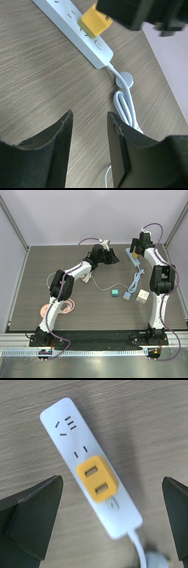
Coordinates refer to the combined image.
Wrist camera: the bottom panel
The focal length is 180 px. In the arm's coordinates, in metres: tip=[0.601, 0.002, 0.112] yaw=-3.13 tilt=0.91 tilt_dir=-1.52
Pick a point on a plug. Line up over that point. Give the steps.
Plug: pixel (96, 479)
Going straight down, the gripper lands at: (112, 478)
Error right in the image ~ -0.013 m
Error up in the image ~ 0.000 m
Image right, in the arm's axes = (cos(yaw), sin(yaw)) = (cos(-3.13), sin(-3.13)) = (-1.000, -0.012)
Image up, in the arm's axes = (-sin(yaw), cos(yaw)) = (0.012, -1.000)
Move = error right * image right + error up * image up = -0.013 * (-1.000, -0.012) + 0.000 * (0.012, -1.000) = (0.013, 0.000) m
New position = tip + move = (0.601, 0.002) + (0.013, 0.000) = (0.614, 0.002) m
Distance to move = sqrt(0.013**2 + 0.000**2) = 0.013 m
Lined up before moving (within 0.02 m)? 0.013 < 0.02, so yes
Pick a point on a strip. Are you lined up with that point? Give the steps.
Strip: pixel (64, 431)
Going straight down, the gripper lands at: (112, 478)
Error right in the image ~ -0.058 m
Error up in the image ~ 0.052 m
Image right, in the arm's axes = (cos(yaw), sin(yaw)) = (cos(-3.13), sin(-3.13)) = (-1.000, -0.012)
Image up, in the arm's axes = (-sin(yaw), cos(yaw)) = (0.012, -1.000)
Move = error right * image right + error up * image up = -0.058 * (-1.000, -0.012) + 0.052 * (0.012, -1.000) = (0.059, -0.051) m
New position = tip + move = (0.601, 0.002) + (0.059, -0.051) = (0.660, -0.049) m
Distance to move = sqrt(0.059**2 + (-0.051)**2) = 0.078 m
Lined up (within 0.02 m)? 0.078 >= 0.02, so no
